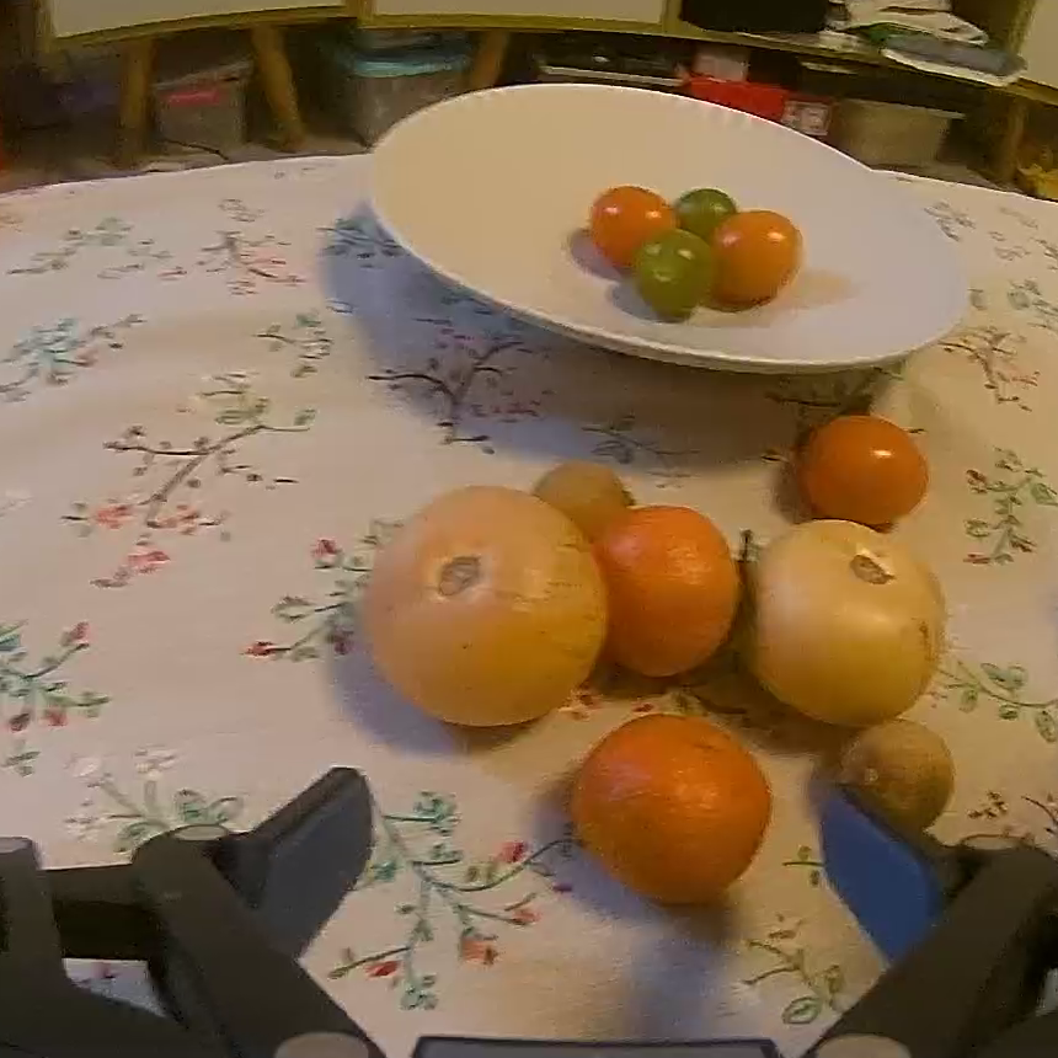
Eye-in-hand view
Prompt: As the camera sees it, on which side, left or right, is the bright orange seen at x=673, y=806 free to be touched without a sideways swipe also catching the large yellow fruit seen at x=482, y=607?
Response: right

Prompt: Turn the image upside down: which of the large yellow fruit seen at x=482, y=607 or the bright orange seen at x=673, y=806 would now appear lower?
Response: the large yellow fruit

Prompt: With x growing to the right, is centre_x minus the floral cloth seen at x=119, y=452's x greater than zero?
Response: yes

